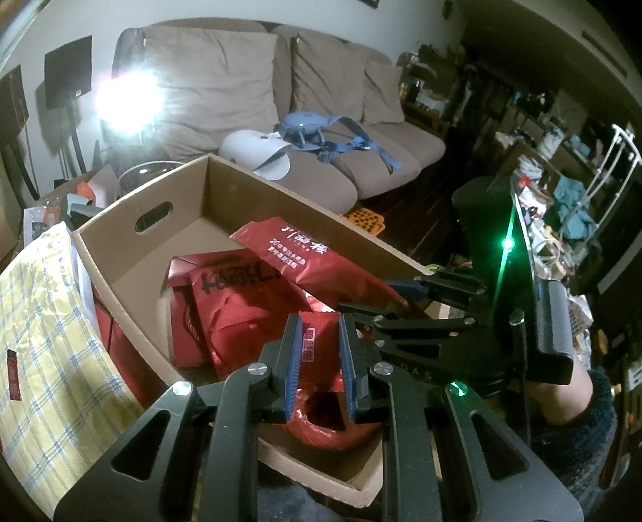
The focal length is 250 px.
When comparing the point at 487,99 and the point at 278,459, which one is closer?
the point at 278,459

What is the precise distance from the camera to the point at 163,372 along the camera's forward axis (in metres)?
0.132

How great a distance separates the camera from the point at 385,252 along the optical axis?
0.267 m

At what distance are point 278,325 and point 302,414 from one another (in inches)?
3.91

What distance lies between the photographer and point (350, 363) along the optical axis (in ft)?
0.273

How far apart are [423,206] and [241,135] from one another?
1339mm

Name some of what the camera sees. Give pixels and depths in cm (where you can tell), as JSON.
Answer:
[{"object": "small red packet", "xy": [319, 345], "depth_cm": 11.3}, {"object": "yellow checked cloth", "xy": [44, 321]}, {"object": "beige sofa", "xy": [381, 173], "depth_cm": 91.5}, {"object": "red plastic bag", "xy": [333, 426], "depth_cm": 16.0}, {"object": "open cardboard box", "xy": [120, 225], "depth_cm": 24.5}]

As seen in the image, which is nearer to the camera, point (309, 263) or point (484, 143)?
point (309, 263)

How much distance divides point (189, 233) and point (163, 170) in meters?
0.133

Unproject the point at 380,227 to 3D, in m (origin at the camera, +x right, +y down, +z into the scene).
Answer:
(0.290, -0.143, 1.129)

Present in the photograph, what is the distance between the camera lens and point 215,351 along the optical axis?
0.206 metres

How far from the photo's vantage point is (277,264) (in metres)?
0.213

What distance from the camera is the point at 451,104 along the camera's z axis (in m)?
2.151

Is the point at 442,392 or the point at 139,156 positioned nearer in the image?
the point at 442,392

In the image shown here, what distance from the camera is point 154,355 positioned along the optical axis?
0.452 ft

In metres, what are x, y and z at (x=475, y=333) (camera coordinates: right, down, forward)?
(0.087, 0.042, 0.113)

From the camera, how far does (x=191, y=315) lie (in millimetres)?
247

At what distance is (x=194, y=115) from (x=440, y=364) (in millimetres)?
855
